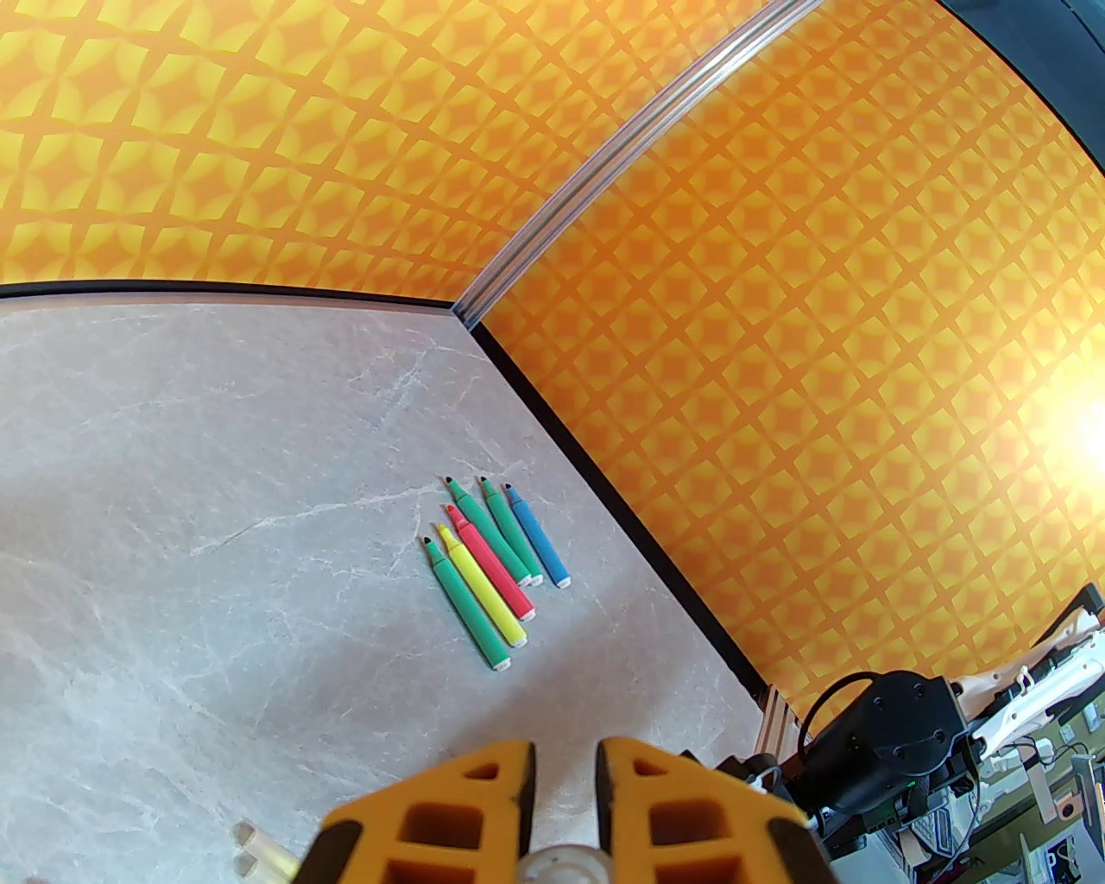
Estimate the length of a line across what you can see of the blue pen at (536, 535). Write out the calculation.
True size: about 12.1 cm
Opposite edges: (508, 484), (566, 587)
Apparent size = sqrt((566 - 508)^2 + (587 - 484)^2) = 118 px
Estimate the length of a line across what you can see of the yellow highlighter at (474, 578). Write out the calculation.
True size: about 12.3 cm
Opposite edges: (438, 524), (521, 646)
Apparent size = sqrt((521 - 438)^2 + (646 - 524)^2) = 148 px
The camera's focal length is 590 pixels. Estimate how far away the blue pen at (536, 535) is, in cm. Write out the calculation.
Depth = focal length * true size / apparent size = 590 * 12.1 / 118 = 60.5 cm
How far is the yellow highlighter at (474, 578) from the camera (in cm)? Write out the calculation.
Depth = focal length * true size / apparent size = 590 * 12.3 / 148 = 49.0 cm
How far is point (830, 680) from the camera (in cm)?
72.4
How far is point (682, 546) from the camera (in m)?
0.798
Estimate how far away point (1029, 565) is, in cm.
56.9
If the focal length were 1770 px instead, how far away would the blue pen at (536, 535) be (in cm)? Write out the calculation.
Depth = focal length * true size / apparent size = 1770 * 12.1 / 118 = 181.5 cm
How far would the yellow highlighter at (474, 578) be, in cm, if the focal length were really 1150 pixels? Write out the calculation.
Depth = focal length * true size / apparent size = 1150 * 12.3 / 148 = 95.6 cm
